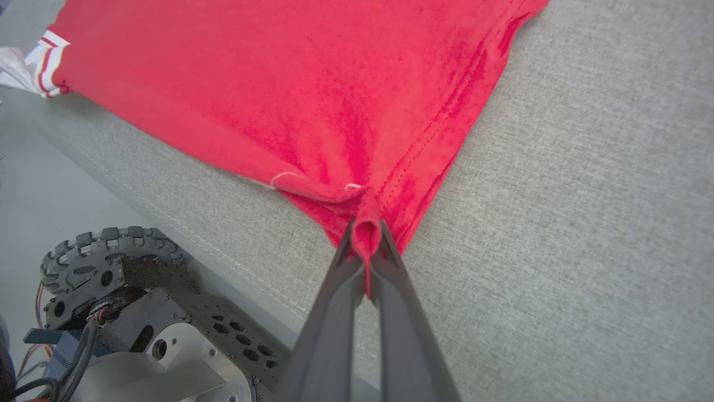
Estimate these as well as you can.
Query: i need the depth for the spot at (583, 272)
Give it in cm. Reply in plain English.
Result: The camera is 11.4 centimetres from the spot at (583, 272).
Query: Does the camera see the studded wheel near (105, 250) from a shorter distance than the spot at (648, 127)? (yes/no)
Result: no
Query: Depth estimate for the spot at (502, 345), please. Give it in cm. Reply in plain English.
Result: 11.7 centimetres or so.
